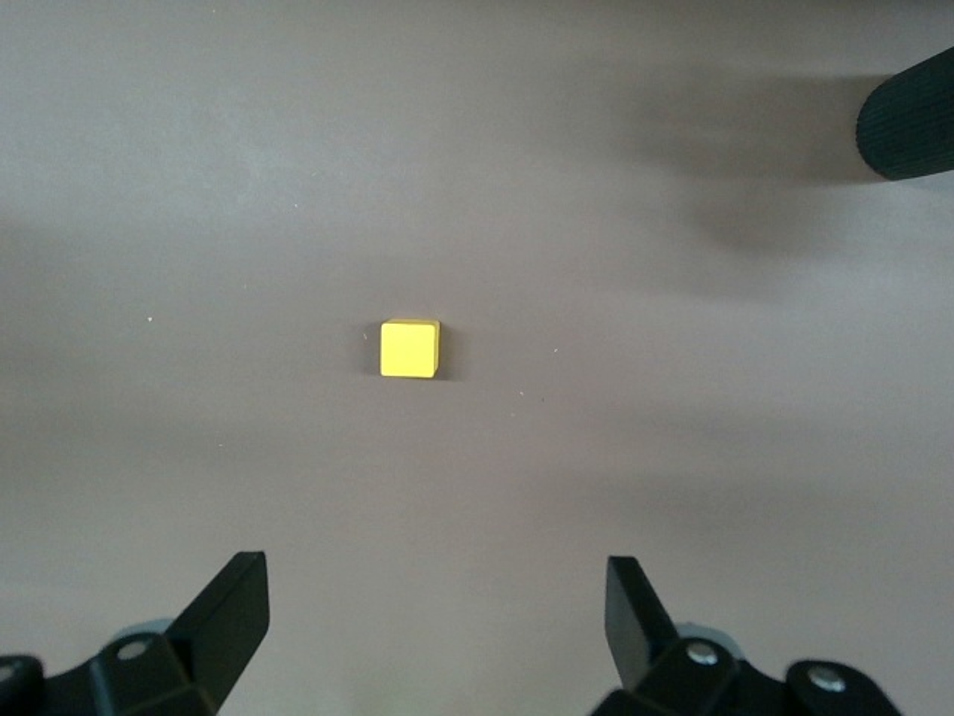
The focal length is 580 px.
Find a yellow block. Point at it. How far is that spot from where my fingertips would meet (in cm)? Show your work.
Where the fingertips would meet: at (442, 570), depth ≈ 16.4 cm
Yellow block: at (409, 339), depth ≈ 52.5 cm
Ahead = object depth - fingertip depth = 52.5 - 16.4 = 36.1 cm
Right of the fingertips ≈ -5.4 cm
Down from the fingertips ≈ -7.9 cm
Distance = √(ahead² + right² + down²) = √(36.1² + (-5.4)² + (-7.9)²) = 37.3 cm
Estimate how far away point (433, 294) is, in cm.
57.4
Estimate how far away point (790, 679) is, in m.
0.098
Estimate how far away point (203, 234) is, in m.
0.568
